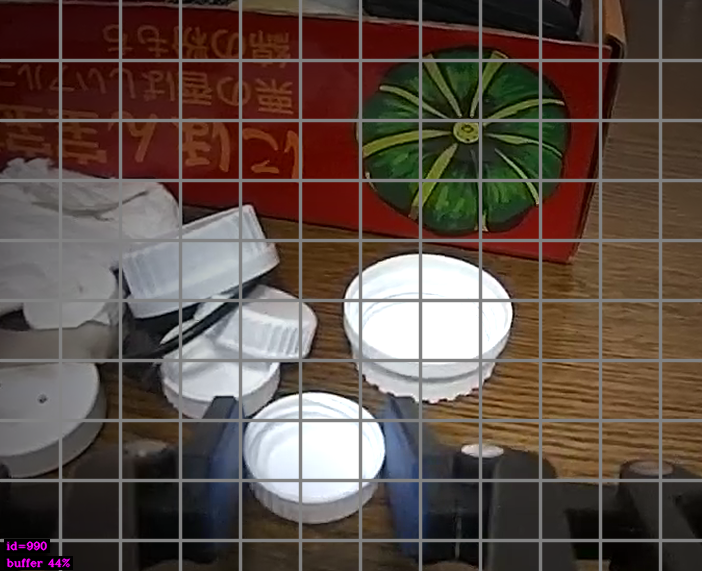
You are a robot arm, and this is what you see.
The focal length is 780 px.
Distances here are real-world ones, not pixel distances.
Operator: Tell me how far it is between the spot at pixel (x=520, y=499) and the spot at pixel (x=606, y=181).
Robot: 212 mm
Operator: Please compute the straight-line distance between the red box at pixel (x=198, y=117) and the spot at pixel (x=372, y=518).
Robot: 131 mm
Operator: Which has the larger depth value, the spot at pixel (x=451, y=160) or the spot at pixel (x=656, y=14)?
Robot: The spot at pixel (x=656, y=14)
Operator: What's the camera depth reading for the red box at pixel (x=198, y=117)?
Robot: 229 mm
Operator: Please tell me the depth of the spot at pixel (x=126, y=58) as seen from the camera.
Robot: 220 mm
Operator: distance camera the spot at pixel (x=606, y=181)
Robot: 274 mm
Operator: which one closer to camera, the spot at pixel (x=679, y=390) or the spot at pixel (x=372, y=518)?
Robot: The spot at pixel (x=372, y=518)
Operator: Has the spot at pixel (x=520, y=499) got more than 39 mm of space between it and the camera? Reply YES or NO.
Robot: YES
